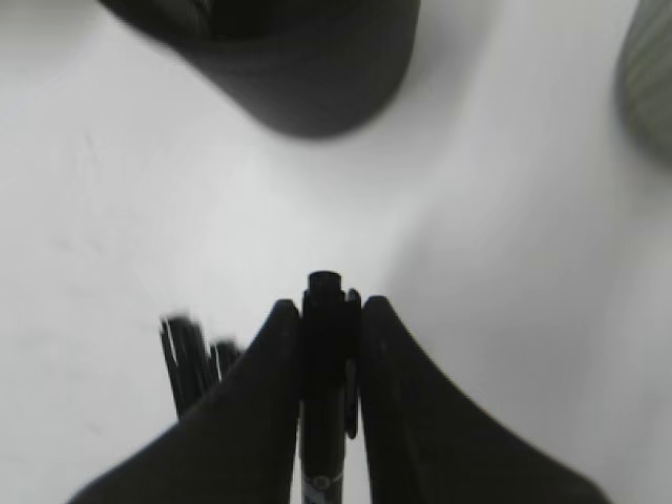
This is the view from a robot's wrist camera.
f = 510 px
Along the viewing direction, how far away is the spot at (327, 156) (centimeters)?
Answer: Relative to the camera, the spot at (327, 156) sits at a depth of 17.6 centimetres.
Along the viewing direction, how far away is the spot at (8, 152) (centimeters)?
Answer: Relative to the camera, the spot at (8, 152) sits at a depth of 18.3 centimetres.
Along the viewing direction, how far away is the spot at (626, 354) (centimeters)?
Answer: Relative to the camera, the spot at (626, 354) sits at a depth of 18.1 centimetres.
